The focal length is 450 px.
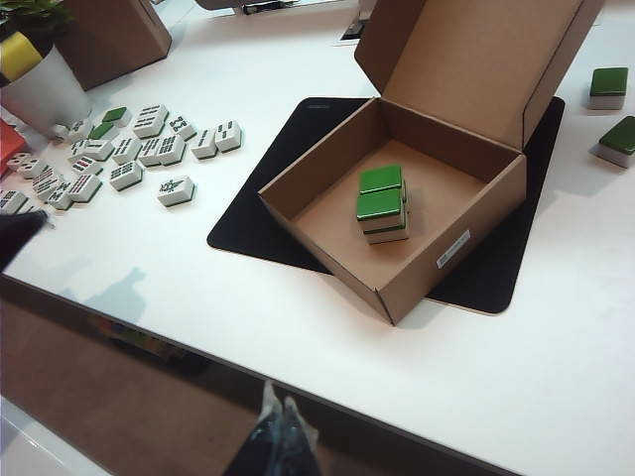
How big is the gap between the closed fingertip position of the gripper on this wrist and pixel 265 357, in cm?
35.5

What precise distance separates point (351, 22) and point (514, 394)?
0.682 meters

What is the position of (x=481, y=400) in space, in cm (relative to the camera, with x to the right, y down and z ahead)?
(12.2, 12.6, 34.9)

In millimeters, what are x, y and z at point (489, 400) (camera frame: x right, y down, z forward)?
(127, 125, 347)

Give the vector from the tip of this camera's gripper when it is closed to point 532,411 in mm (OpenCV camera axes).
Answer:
(162, 91, 237)

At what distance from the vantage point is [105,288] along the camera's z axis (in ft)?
1.913

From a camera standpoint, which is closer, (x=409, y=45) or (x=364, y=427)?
(x=409, y=45)

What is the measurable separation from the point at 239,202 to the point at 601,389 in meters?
0.440

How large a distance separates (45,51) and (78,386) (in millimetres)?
1075

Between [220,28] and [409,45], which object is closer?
[409,45]

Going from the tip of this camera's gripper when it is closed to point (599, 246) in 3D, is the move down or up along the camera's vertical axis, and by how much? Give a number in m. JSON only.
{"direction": "up", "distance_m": 0.029}

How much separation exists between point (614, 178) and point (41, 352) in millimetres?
1821

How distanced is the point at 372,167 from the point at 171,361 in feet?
3.484

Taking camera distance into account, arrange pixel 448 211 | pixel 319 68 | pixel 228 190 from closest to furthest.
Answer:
pixel 448 211, pixel 228 190, pixel 319 68

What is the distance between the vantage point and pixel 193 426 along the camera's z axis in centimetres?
123.4

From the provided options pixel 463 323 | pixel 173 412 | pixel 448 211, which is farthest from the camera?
pixel 173 412

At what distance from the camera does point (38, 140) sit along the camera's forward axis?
945 millimetres

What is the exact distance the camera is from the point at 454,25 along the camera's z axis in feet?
1.542

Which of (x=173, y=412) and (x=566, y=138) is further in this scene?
(x=173, y=412)

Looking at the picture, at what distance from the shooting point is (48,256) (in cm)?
67.1

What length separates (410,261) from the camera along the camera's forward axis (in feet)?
1.219

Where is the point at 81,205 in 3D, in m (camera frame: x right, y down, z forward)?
(-0.387, -0.049, 0.727)

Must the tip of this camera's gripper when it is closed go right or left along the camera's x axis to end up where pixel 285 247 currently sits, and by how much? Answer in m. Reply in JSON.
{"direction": "left", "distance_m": 0.035}

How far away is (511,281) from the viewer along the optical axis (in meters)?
0.398

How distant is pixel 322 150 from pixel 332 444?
0.872m

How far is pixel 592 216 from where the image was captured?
41.1cm

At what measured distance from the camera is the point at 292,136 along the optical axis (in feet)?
2.125
